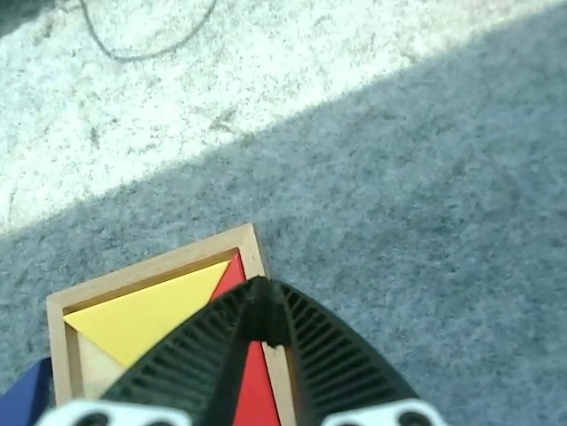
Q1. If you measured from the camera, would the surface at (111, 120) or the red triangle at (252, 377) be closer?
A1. The red triangle at (252, 377)

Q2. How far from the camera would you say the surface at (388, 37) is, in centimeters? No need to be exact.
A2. 19 cm

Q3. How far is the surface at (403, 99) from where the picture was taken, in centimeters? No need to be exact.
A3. 18 cm

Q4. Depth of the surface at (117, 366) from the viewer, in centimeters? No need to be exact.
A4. 20 cm

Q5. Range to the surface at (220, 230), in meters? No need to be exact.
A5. 0.20 m

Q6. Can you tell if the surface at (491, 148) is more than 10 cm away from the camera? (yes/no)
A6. Yes

